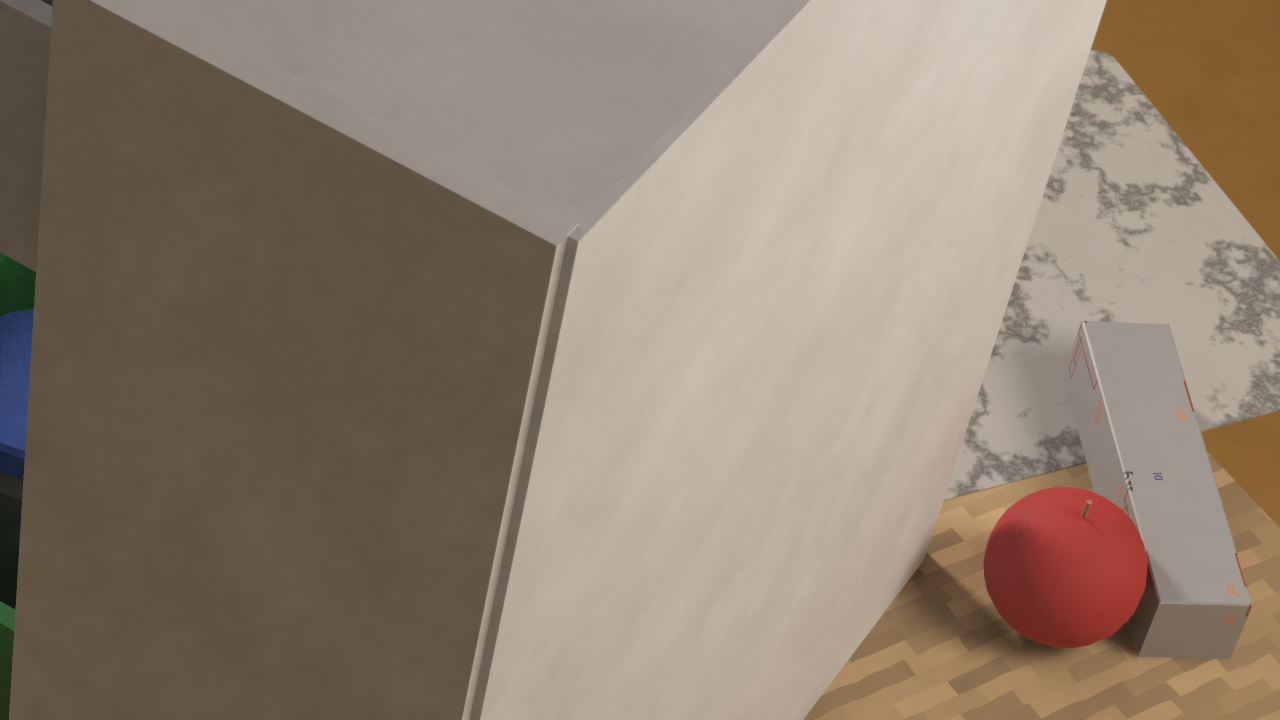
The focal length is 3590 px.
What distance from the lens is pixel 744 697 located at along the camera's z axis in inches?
57.82

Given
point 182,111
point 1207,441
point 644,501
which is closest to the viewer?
point 182,111

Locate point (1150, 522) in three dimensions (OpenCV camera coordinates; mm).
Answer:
(238, 76, 1676)

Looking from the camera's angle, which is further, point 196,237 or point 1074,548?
point 1074,548

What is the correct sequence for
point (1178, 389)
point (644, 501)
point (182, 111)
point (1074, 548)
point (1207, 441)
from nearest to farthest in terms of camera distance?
point (182, 111) < point (644, 501) < point (1074, 548) < point (1178, 389) < point (1207, 441)

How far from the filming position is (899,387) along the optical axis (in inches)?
57.11

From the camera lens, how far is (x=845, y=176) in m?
1.206

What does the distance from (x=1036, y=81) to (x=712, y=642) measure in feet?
0.835

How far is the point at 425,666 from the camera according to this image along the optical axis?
1109mm

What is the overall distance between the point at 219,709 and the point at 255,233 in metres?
0.211

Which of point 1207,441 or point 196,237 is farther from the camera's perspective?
point 1207,441

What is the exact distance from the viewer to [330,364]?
1.050 metres

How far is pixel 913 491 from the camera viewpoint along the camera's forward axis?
158.5cm

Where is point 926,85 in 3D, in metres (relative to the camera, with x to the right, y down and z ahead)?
(0.099, -0.095, 1.247)

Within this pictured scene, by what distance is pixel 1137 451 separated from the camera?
1708mm

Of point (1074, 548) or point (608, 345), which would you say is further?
point (1074, 548)

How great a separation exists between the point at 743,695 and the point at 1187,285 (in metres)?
0.493

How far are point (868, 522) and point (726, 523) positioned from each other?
0.244 metres

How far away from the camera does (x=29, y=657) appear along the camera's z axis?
1.218m

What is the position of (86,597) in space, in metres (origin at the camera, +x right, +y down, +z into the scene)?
(-0.182, 0.078, 1.181)

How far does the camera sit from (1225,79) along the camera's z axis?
3046 mm

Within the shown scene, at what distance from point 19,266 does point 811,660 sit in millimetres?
393

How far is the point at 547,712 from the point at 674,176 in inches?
9.39
